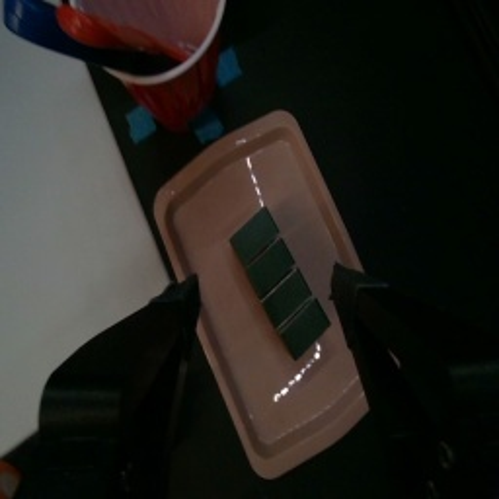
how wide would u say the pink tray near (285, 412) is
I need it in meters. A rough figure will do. 0.15 meters
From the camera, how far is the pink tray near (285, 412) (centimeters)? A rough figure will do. 27 centimeters
